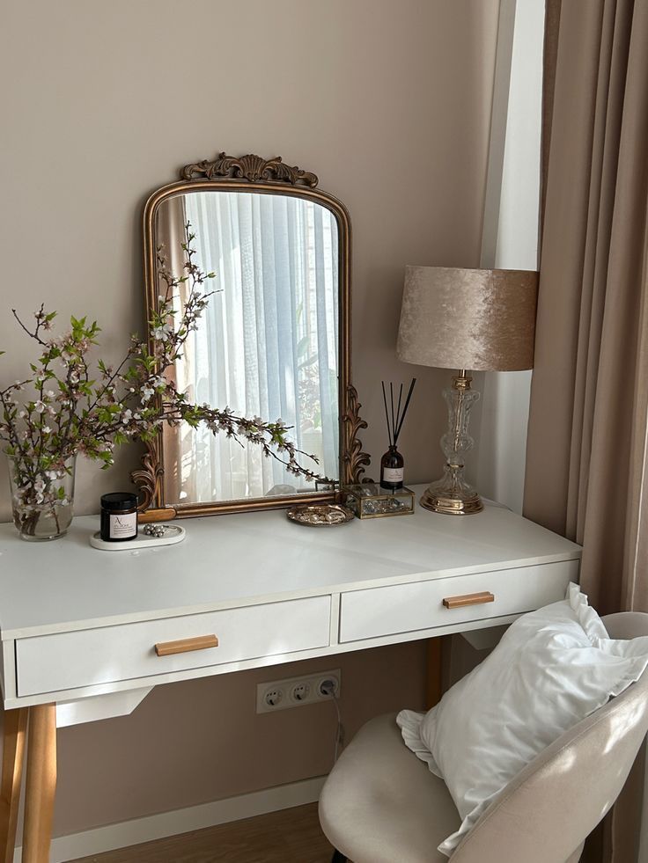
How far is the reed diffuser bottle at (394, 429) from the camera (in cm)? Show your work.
Edges: (401, 382), (399, 489)
Physical size: about 24.8 cm
Apparent size = sqrt((401 - 399)^2 + (489 - 382)^2) = 107 px
Focal length: about 830 px
Distance = focal length * physical size / apparent size = 830 * 24.8 / 107 = 192.4 cm
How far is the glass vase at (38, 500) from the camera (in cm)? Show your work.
Edges: (74, 458), (21, 537)
Physical size: about 18.9 cm
Apparent size = sqrt((74 - 21)^2 + (537 - 458)^2) = 95 px
Distance = focal length * physical size / apparent size = 830 * 18.9 / 95 = 165.1 cm
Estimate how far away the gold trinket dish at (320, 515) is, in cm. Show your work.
Edges: (286, 517), (353, 513)
Physical size: about 14.9 cm
Apparent size = sqrt((353 - 286)^2 + (517 - 513)^2) = 67 px
Distance = focal length * physical size / apparent size = 830 * 14.9 / 67 = 184.6 cm
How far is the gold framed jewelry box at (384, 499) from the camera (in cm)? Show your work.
Edges: (345, 502), (414, 496)
Physical size: about 15.9 cm
Apparent size = sqrt((414 - 345)^2 + (502 - 496)^2) = 69 px
Distance = focal length * physical size / apparent size = 830 * 15.9 / 69 = 191.3 cm
